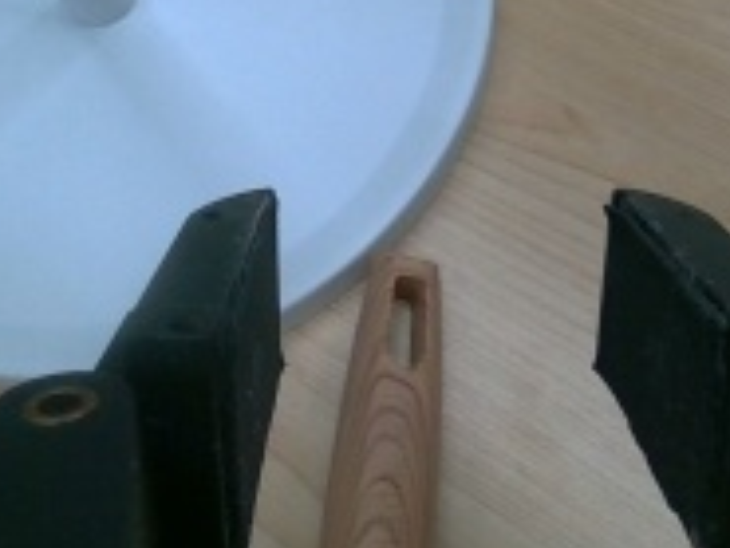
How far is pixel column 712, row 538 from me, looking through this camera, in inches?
Approx. 3.1 inches.
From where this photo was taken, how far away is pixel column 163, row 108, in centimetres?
Approx. 21.9 centimetres.
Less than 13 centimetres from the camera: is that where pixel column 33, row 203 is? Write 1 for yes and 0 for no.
0
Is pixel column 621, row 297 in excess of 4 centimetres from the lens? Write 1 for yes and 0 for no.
1
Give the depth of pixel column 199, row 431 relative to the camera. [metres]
Approx. 0.076 metres.
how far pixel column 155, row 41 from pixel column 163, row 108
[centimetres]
Approx. 2.1 centimetres.
